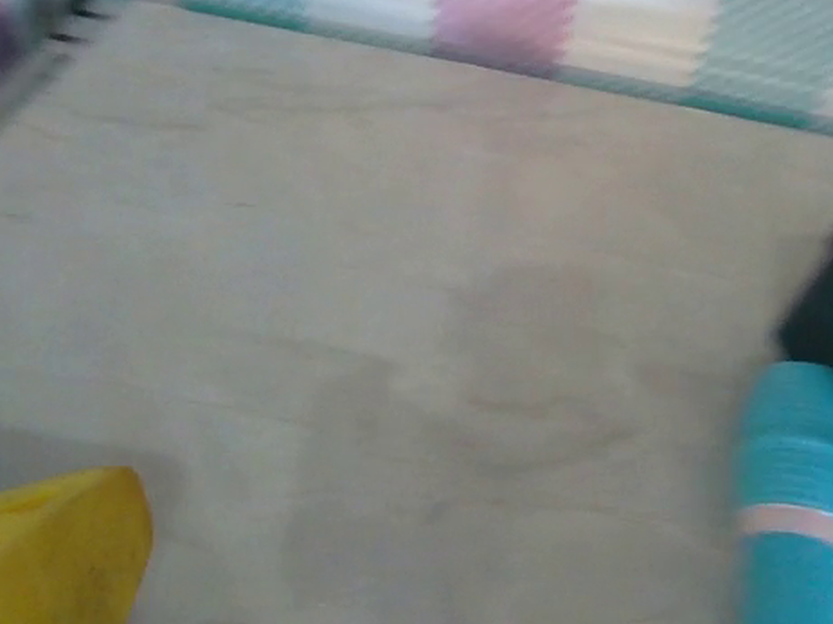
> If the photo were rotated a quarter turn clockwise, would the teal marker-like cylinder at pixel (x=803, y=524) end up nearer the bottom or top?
bottom
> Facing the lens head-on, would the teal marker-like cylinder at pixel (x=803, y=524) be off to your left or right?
left
